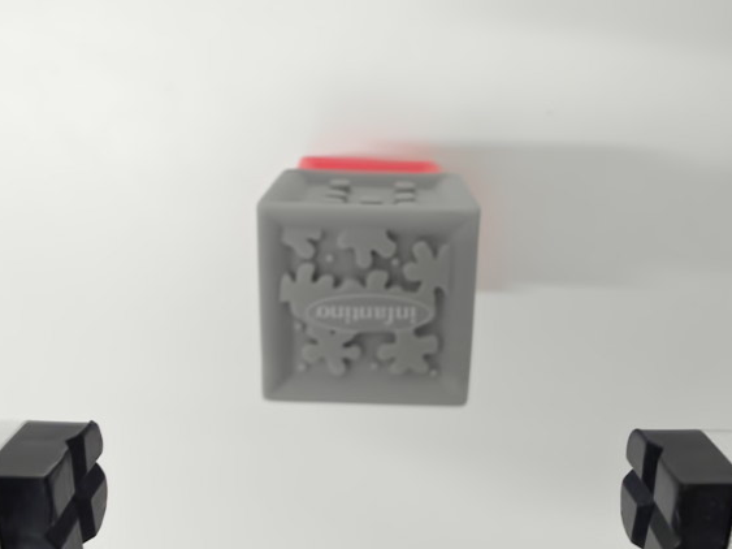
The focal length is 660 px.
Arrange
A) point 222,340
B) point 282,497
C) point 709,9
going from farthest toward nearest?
point 282,497 → point 222,340 → point 709,9

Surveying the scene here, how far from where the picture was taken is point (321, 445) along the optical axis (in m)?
0.300

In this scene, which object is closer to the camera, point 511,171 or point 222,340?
point 511,171

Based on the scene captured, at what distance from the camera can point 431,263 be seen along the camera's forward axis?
165 mm

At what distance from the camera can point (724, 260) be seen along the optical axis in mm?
272

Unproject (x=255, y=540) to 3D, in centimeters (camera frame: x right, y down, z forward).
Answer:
(-5.2, 12.6, 31.6)

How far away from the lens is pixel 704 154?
259mm

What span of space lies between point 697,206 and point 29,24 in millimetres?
268

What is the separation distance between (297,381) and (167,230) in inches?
4.90

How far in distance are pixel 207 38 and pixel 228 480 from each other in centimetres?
19.2

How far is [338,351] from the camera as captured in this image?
172mm

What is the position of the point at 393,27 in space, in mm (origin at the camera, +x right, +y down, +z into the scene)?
(10, -93, 248)

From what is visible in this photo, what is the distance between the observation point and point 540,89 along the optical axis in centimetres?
25.3

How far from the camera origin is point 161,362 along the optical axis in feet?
0.948

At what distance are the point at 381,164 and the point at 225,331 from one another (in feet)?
0.322

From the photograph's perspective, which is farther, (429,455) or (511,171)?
(429,455)

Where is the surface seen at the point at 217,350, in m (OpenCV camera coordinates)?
(-0.064, 0.033, 0.287)

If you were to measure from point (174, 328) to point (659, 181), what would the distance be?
0.687 feet

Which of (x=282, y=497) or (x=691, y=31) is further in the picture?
(x=282, y=497)

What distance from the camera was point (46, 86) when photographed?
25.6 cm

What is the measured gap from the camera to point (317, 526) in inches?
12.31

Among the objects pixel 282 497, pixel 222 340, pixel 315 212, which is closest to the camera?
pixel 315 212
